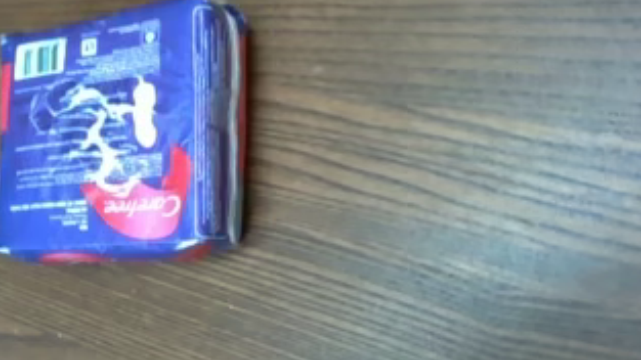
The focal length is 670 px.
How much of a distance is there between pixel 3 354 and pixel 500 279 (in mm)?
289

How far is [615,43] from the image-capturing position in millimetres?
299

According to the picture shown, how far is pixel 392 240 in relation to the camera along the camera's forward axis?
1.046 ft

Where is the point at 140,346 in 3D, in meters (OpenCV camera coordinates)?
(-0.098, 0.091, 0.355)

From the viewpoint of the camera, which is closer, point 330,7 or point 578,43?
point 578,43

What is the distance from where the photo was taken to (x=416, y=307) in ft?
1.023

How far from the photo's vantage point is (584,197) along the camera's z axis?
295 mm

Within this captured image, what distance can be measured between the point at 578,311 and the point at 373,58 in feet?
0.490

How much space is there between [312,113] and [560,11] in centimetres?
12.5

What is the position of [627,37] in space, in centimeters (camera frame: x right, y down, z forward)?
(13.3, -6.2, 29.8)

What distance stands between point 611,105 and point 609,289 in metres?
0.079

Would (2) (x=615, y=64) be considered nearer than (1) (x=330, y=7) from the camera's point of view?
Yes

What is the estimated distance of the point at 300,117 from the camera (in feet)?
1.121

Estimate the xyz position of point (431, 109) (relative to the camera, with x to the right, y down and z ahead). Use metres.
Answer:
(0.052, -0.034, 0.321)

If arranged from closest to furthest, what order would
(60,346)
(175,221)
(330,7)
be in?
1. (175,221)
2. (330,7)
3. (60,346)

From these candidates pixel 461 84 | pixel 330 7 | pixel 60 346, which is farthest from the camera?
pixel 60 346

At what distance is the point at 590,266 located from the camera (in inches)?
11.46

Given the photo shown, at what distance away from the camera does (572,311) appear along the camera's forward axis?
29.1 cm

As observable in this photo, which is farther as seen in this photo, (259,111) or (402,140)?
(259,111)

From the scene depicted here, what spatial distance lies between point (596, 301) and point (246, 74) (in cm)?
20.0

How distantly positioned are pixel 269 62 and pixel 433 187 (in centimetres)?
10.9

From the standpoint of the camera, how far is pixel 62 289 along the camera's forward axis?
0.377 m

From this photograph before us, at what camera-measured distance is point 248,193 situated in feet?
1.135
